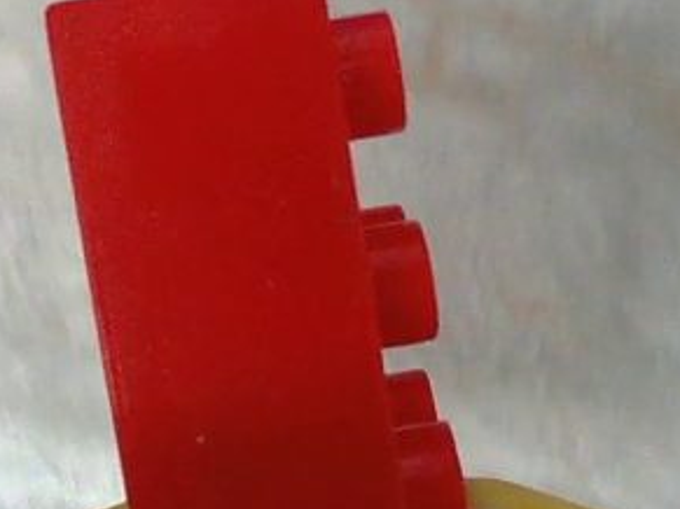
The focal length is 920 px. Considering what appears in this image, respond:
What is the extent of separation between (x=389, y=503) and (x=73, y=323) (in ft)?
0.444

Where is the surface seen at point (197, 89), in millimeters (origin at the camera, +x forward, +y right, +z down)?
(62, -10, -11)

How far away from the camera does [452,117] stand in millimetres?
183

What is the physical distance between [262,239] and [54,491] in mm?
145

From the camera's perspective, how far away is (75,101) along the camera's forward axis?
0.204ft

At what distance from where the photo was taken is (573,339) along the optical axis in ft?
0.601

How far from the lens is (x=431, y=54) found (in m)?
0.183

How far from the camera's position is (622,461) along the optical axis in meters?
0.183

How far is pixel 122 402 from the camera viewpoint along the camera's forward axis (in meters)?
0.064

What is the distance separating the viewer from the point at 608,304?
183mm

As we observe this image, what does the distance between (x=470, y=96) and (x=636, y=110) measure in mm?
33

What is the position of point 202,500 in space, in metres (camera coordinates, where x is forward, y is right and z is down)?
(0.065, -0.010, 0.017)

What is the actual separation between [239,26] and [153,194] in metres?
0.013

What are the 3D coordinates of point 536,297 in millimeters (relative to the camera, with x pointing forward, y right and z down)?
(183, 39, 8)

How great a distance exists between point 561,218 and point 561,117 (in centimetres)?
2.0

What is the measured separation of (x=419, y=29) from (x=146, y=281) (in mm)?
132

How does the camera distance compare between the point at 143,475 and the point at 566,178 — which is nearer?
the point at 143,475

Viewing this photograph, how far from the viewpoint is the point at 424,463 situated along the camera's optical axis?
0.074m

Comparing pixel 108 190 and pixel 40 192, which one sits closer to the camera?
pixel 108 190

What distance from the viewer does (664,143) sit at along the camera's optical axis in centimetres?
18.1

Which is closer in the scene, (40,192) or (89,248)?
(89,248)
